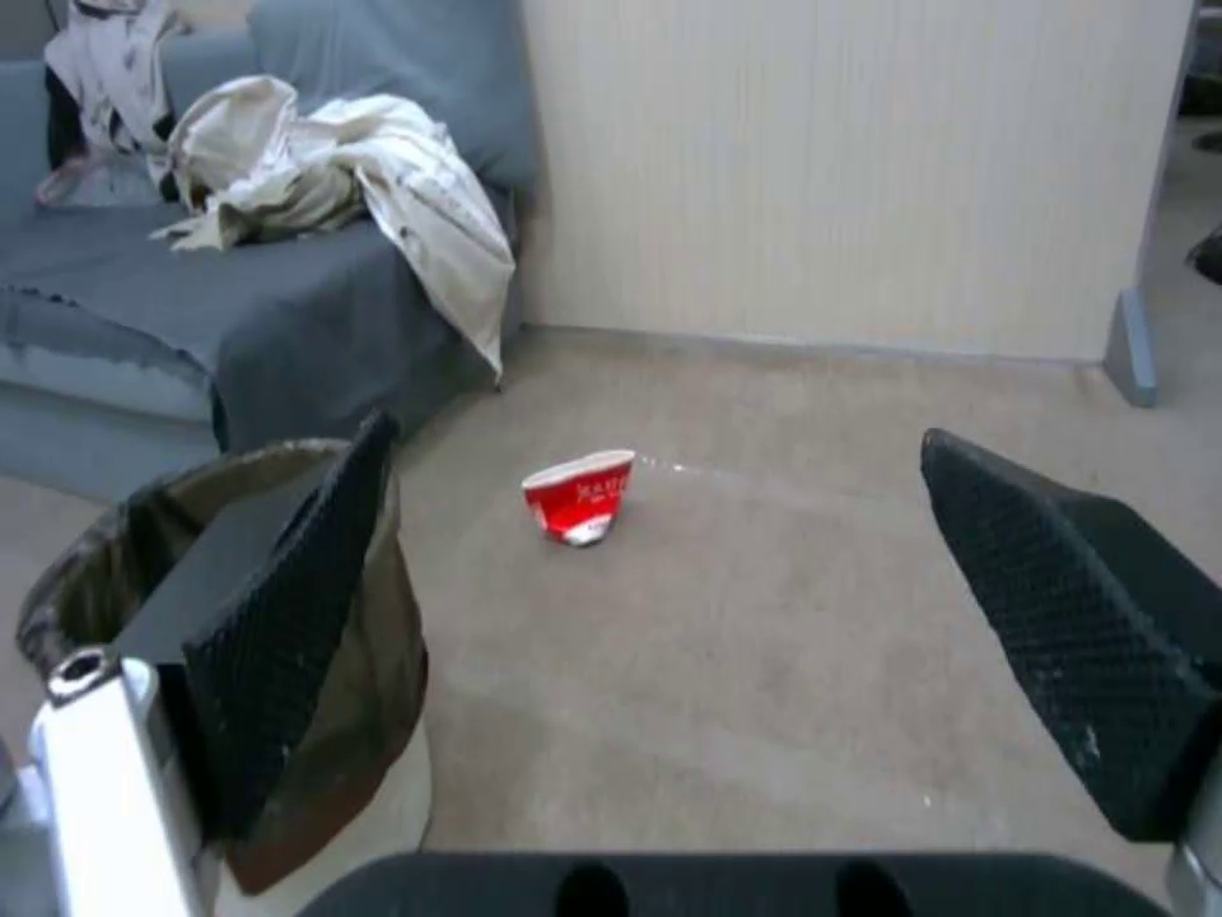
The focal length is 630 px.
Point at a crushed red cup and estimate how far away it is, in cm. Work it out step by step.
Position in the image: (574, 498)
Opposite edges: (534, 518), (626, 487)
Size in pixels = √((626 − 534)² + (518 − 487)²) = 97 px
Actual size ≈ 13.2 cm
Depth = focal length × actual size / size in pixels = 630 × 13.2 / 97 = 85.7 cm
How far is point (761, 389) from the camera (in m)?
1.147
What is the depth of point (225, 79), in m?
1.389
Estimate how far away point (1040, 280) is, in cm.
108.6
